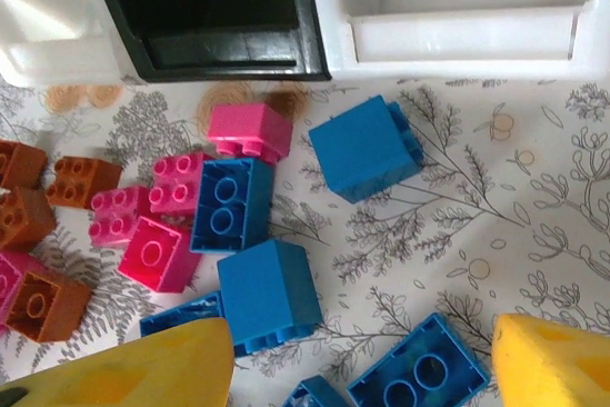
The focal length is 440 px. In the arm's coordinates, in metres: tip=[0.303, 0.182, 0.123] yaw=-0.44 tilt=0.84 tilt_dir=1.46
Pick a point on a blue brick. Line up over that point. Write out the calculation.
Blue brick: pixel (429, 374)
Spot straight below the gripper: (436, 332)
Error right in the image: about -0.004 m
Error up in the image: about -0.015 m
Image right, in the arm's axes = (cos(yaw), sin(yaw)) = (cos(-0.44), sin(-0.44)) = (0.905, -0.426)
Image up, in the arm's axes = (-sin(yaw), cos(yaw)) = (0.426, 0.905)
Move = error right * image right + error up * image up = -0.004 * (0.905, -0.426) + (-0.015) * (0.426, 0.905) = (-0.010, -0.012) m
Target = tip + move = (0.303, 0.182) + (-0.010, -0.012) = (0.293, 0.170) m
Distance to move = sqrt((-0.010)^2 + (-0.012)^2) = 0.016 m
Lined up before moving (within 0.02 m)? 0.016 < 0.02, so yes
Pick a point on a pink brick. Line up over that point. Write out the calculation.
Pink brick: pixel (249, 129)
Spot straight below the gripper: (436, 332)
Error right in the image: about -0.082 m
Error up in the image: about 0.095 m
Image right, in the arm's axes = (cos(yaw), sin(yaw)) = (cos(-0.44), sin(-0.44)) = (0.905, -0.426)
Image up, in the arm's axes = (-sin(yaw), cos(yaw)) = (0.426, 0.905)
Move = error right * image right + error up * image up = -0.082 * (0.905, -0.426) + 0.095 * (0.426, 0.905) = (-0.034, 0.121) m
Target = tip + move = (0.303, 0.182) + (-0.034, 0.121) = (0.269, 0.303) m
Distance to move = sqrt((-0.034)^2 + 0.121^2) = 0.126 m
Lined up before moving (within 0.02 m)? 0.126 >= 0.02, so no
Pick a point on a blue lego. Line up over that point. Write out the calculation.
Blue lego: pixel (368, 150)
Spot straight below the gripper: (436, 332)
Error right in the image: about -0.021 m
Error up in the image: about 0.075 m
Image right, in the arm's axes = (cos(yaw), sin(yaw)) = (cos(-0.44), sin(-0.44)) = (0.905, -0.426)
Image up, in the arm's axes = (-sin(yaw), cos(yaw)) = (0.426, 0.905)
Move = error right * image right + error up * image up = -0.021 * (0.905, -0.426) + 0.075 * (0.426, 0.905) = (0.013, 0.077) m
Target = tip + move = (0.303, 0.182) + (0.013, 0.077) = (0.316, 0.259) m
Distance to move = sqrt(0.013^2 + 0.077^2) = 0.078 m
Lined up before moving (within 0.02 m)? 0.078 >= 0.02, so no
